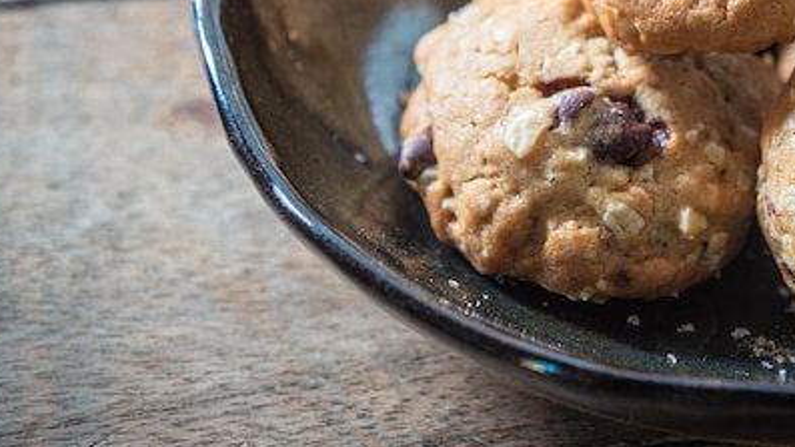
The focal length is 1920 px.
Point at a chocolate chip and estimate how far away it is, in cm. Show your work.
Position in the image: (625, 133)
Endpoints: (591, 121), (665, 147)
Size in pixels = sqrt((665 - 591)**2 + (147 - 121)**2) = 78 px
True size ~ 1.2 cm
Distance = focal length * true size / size in pixels = 1920 * 1.2 / 78 = 29.5 cm
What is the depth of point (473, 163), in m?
0.31
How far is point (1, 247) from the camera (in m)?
0.34
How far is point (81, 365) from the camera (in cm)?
32.4
